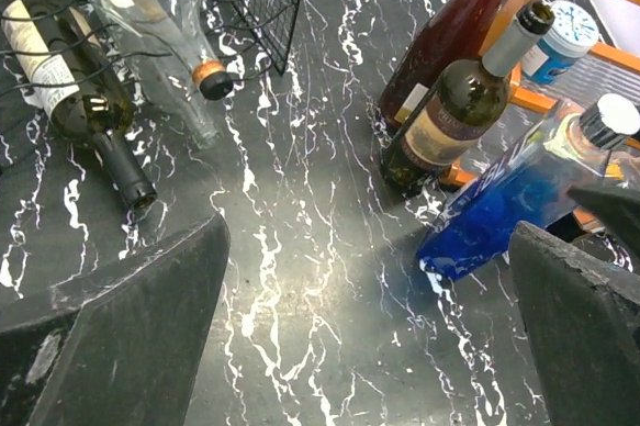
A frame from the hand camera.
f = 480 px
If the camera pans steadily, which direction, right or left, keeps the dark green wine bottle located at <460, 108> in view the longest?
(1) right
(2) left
1

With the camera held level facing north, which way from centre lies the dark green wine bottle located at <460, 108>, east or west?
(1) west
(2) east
2

